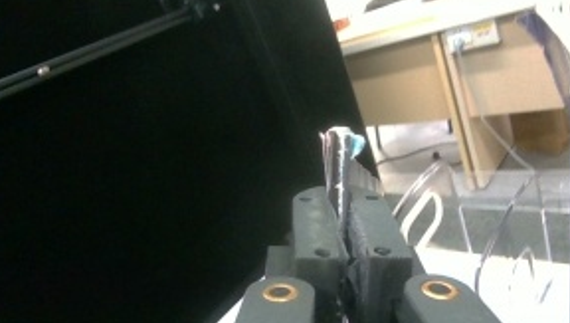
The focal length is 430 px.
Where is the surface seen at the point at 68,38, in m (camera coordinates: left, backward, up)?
(0.576, -1.184, 0.325)

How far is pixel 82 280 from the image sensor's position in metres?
1.188

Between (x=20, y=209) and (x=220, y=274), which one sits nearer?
(x=20, y=209)

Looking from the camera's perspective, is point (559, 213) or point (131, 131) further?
point (131, 131)

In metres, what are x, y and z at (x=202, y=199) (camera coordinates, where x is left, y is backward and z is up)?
(0.278, -1.466, -0.129)

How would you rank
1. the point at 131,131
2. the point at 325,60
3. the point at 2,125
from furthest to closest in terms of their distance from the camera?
the point at 325,60, the point at 131,131, the point at 2,125

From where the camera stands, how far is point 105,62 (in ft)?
4.065

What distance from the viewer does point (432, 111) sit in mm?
1719

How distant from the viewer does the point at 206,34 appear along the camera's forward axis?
1463mm

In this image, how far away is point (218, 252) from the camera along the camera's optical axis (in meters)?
1.516

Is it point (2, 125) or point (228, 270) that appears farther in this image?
point (228, 270)

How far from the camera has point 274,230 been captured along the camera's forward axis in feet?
5.576

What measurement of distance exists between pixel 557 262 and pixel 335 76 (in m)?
1.160

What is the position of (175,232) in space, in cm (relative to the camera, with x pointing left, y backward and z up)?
(35.6, -139.4, -23.3)

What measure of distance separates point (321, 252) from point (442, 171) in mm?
358

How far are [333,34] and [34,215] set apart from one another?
3.352 ft

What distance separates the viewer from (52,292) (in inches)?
44.54

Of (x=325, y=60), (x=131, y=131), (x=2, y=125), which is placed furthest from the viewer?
(x=325, y=60)

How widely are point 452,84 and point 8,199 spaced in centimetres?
145.3

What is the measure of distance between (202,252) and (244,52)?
71.8cm

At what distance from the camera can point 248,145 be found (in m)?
1.598

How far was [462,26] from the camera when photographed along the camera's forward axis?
4.835 feet

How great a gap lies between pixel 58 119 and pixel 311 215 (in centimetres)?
122.5
